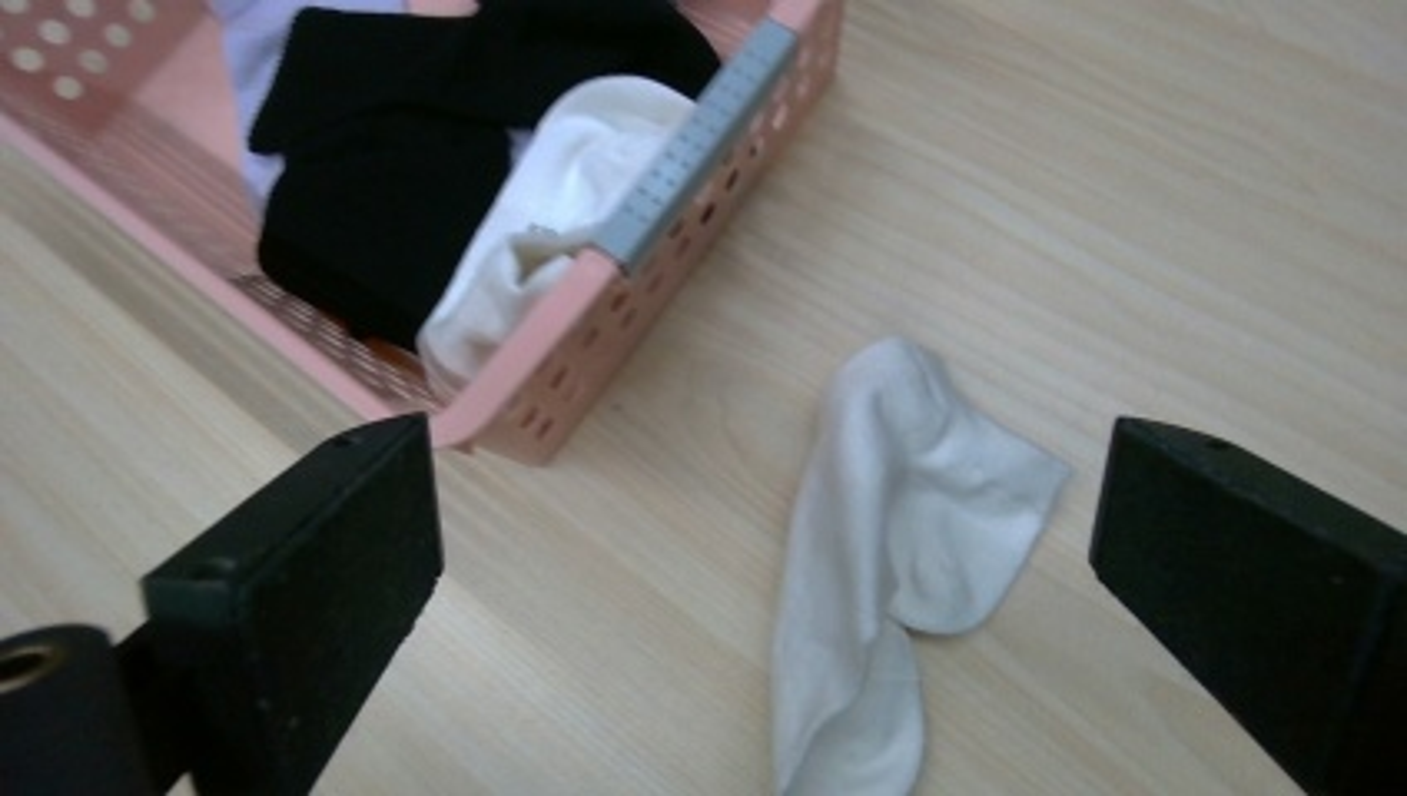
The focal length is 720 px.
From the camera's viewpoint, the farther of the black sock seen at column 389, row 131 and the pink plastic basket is the pink plastic basket.
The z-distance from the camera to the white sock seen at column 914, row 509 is 22.9 centimeters.
